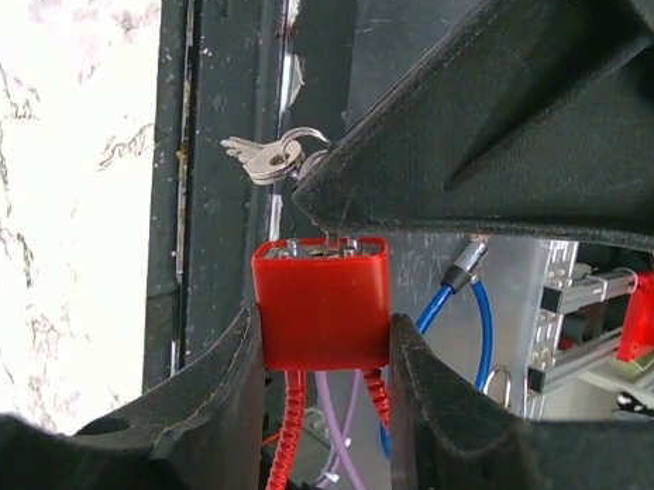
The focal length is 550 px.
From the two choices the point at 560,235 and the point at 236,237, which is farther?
the point at 236,237

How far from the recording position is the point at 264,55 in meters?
0.370

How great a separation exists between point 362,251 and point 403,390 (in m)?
0.047

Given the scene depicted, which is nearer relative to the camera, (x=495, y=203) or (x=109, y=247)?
(x=495, y=203)

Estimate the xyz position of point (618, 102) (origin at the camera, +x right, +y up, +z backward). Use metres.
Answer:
(0.056, 0.028, -0.104)

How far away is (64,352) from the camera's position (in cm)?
32.8

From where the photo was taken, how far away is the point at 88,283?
32.9 centimetres

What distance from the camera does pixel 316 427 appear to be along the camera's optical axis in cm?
48.1

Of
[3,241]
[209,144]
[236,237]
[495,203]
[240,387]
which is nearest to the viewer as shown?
[240,387]

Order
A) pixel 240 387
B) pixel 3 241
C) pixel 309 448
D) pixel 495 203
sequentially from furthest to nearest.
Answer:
pixel 309 448, pixel 3 241, pixel 495 203, pixel 240 387

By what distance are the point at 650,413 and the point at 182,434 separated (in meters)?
2.020

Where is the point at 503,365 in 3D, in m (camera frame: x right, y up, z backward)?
(0.228, -0.155, -0.697)

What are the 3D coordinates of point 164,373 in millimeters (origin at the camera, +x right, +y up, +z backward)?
(-112, -89, -383)

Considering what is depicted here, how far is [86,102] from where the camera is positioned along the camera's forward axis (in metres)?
0.306

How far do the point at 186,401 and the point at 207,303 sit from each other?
1.008 ft

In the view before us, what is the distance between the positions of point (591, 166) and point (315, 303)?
6.8 centimetres

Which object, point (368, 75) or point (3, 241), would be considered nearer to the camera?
point (3, 241)

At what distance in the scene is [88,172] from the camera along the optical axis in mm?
315

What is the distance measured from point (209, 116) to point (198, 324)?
14.1cm

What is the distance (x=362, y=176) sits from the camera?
12.4 centimetres

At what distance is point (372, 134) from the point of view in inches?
4.69

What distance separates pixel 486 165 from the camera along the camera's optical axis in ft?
0.378

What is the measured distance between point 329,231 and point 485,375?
1.843 ft
